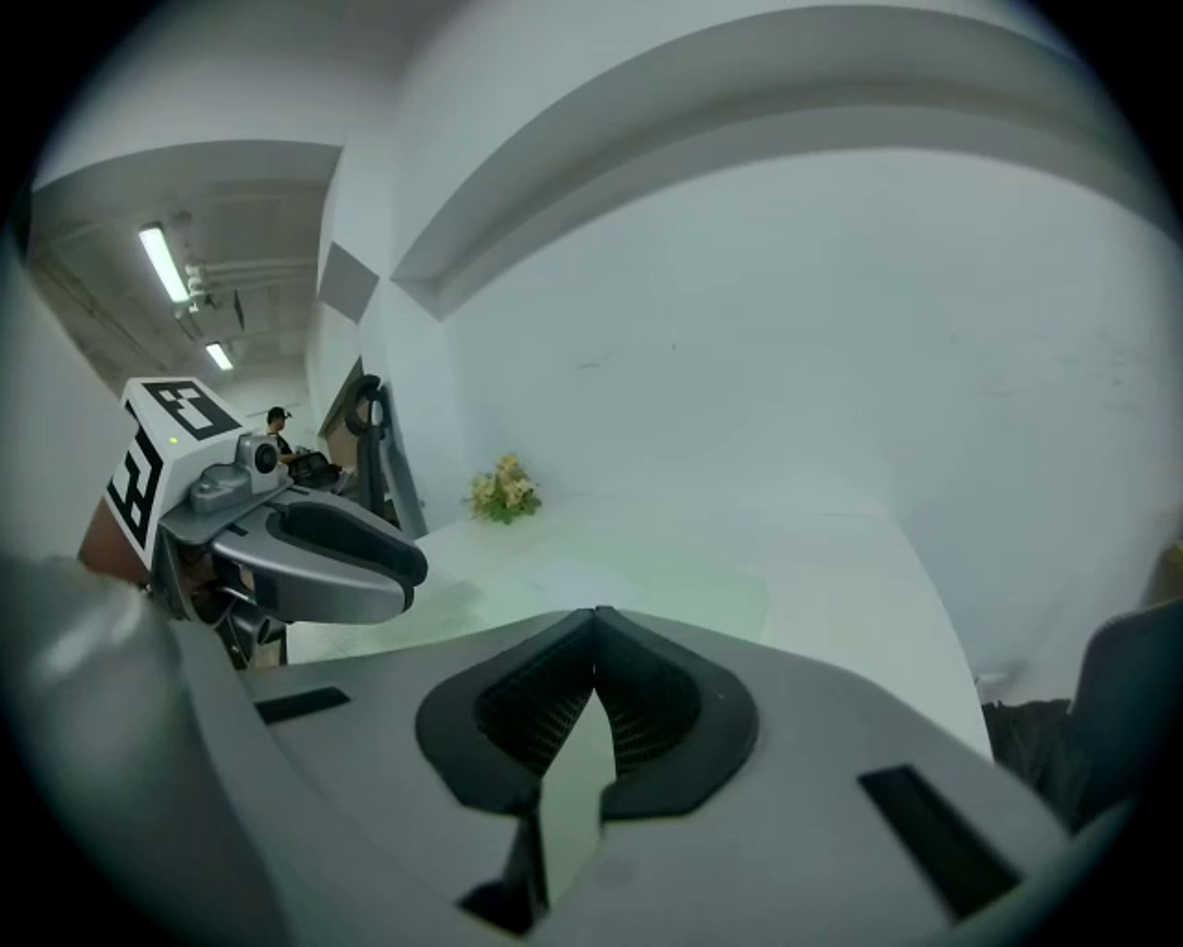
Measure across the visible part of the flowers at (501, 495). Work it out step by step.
Actual span ~ 14.9 cm
Endpoints: (474, 513), (530, 477)
Span in pixels = sqrt((530 - 474)**2 + (513 - 477)**2) = 67 px
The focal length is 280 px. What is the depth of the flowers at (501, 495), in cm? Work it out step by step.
Depth = focal length * actual span / span in pixels = 280 * 14.9 / 67 = 62.3 cm
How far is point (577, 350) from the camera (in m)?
0.54
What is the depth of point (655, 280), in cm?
41.1
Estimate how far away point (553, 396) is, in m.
0.61
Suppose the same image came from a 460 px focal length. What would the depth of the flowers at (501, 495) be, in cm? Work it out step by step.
Depth = focal length * actual span / span in pixels = 460 * 14.9 / 67 = 102.3 cm
